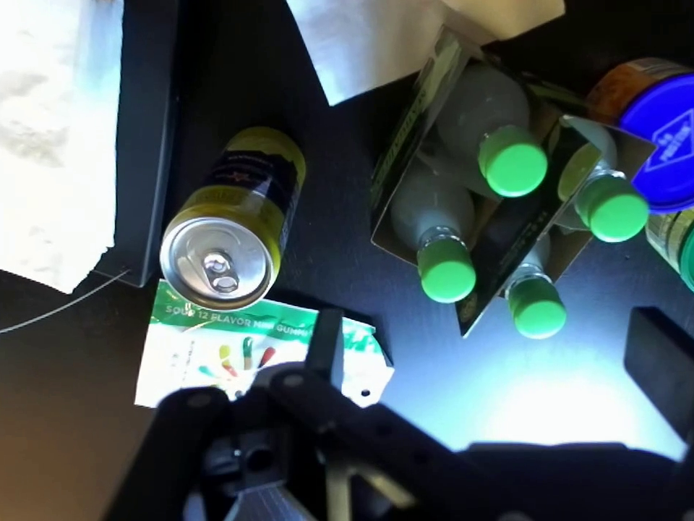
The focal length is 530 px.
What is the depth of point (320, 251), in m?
0.42
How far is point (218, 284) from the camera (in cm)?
26.2
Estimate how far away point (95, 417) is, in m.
0.50
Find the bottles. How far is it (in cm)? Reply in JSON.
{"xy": [434, 210], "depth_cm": 28.1}
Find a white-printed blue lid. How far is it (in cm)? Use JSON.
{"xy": [689, 145], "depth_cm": 32.2}
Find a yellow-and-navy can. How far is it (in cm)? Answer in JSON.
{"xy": [237, 217], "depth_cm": 24.6}
